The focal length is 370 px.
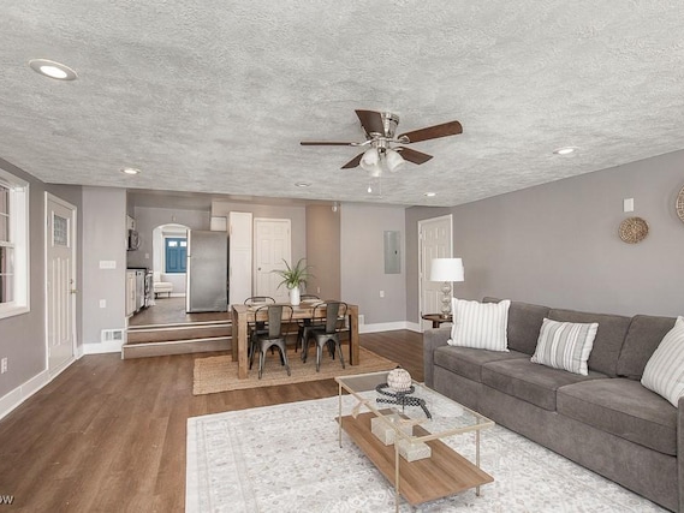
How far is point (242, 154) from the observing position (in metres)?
3.13

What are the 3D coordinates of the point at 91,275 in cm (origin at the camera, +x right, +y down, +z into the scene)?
(-367, 28, 524)

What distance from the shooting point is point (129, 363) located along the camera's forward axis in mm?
4762

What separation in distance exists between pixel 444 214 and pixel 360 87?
4.66 meters

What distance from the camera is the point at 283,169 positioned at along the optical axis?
12.0 ft

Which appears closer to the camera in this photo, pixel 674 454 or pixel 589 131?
pixel 674 454

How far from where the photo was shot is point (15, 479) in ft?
7.08

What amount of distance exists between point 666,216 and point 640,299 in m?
0.80

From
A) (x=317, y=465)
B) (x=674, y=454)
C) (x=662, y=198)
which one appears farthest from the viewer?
(x=662, y=198)

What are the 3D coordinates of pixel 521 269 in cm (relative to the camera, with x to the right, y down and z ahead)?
(234, 17, 486)

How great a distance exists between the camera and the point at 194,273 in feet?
24.6

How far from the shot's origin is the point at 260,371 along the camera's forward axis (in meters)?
4.11

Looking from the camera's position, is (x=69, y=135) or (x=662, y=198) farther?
(x=662, y=198)

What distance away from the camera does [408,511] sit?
1945mm

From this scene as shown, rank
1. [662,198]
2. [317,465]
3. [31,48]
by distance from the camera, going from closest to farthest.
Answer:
1. [31,48]
2. [317,465]
3. [662,198]

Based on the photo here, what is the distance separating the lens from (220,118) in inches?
92.8

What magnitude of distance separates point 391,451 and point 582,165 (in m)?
3.28

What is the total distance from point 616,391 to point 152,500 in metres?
2.83

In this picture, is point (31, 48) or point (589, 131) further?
point (589, 131)

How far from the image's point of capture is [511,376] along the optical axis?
9.14 ft

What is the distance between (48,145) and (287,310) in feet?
9.26

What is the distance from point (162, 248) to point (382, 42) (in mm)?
11731

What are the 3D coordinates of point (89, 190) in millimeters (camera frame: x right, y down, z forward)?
(-3693, -965, 5225)
